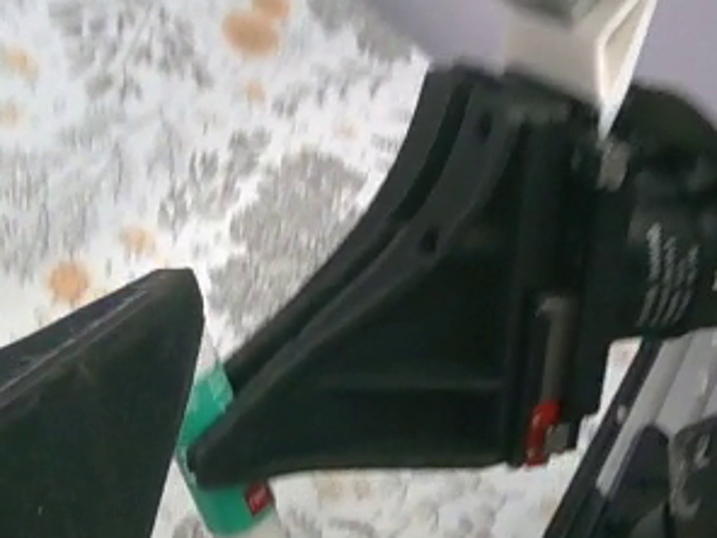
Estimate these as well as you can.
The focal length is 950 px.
depth from camera for the point at (73, 488)
Use centimeters. Tell me briefly.
Roughly 11.1 centimetres from the viewpoint.
depth from camera for the point at (386, 304)
Use centimeters. Tell me briefly.
Roughly 24.1 centimetres from the viewpoint.
depth from camera for the point at (291, 279)
Use centimeters. Tell me briefly.
Roughly 56.1 centimetres from the viewpoint.
depth from camera for the point at (257, 1)
Use centimeters. Tell me briefly.
Roughly 67.4 centimetres from the viewpoint.
